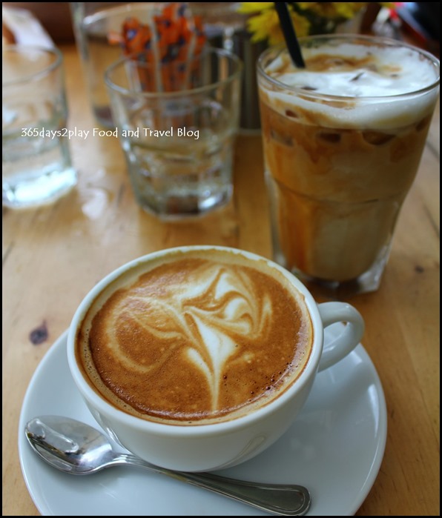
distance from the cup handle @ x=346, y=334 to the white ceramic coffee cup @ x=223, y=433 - 8cm
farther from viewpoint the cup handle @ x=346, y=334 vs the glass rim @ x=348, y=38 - the glass rim
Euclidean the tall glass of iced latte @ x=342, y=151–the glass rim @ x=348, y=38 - 9cm
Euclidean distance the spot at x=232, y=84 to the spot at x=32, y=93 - 13cm
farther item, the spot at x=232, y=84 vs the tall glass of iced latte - the spot at x=232, y=84
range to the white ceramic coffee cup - 28cm
